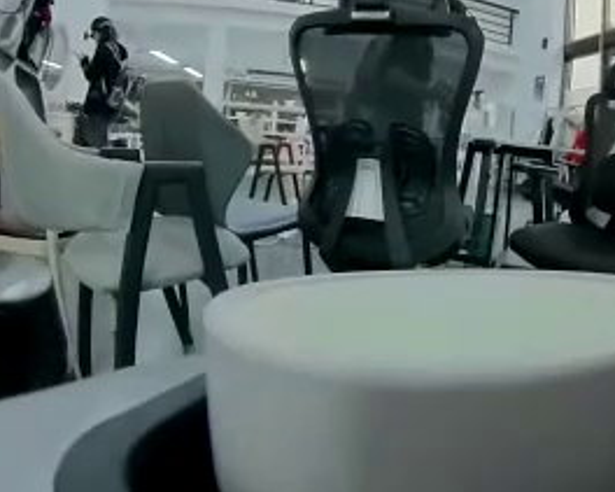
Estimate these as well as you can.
<question>What's the length of the vector from the point at (404, 59) to the point at (427, 250)? (in inches)</question>
<answer>19.3 inches</answer>
<question>Tell me the distance between the camera and the point at (406, 17). (in inches)</question>
<answer>26.2 inches</answer>
<question>does the point at (308, 36) exceed 20 inches in distance from the camera
True or false?</question>
<answer>true</answer>
<question>What's the camera depth reading for the point at (515, 124)? (in inches)</question>
<answer>185.7 inches</answer>
<question>Nearer to camera: the point at (506, 22), or the point at (404, 59)?</question>
<answer>the point at (404, 59)</answer>
<question>Which of the point at (564, 12) and the point at (427, 250) is at the greater distance from the camera?</question>
<answer>the point at (564, 12)</answer>
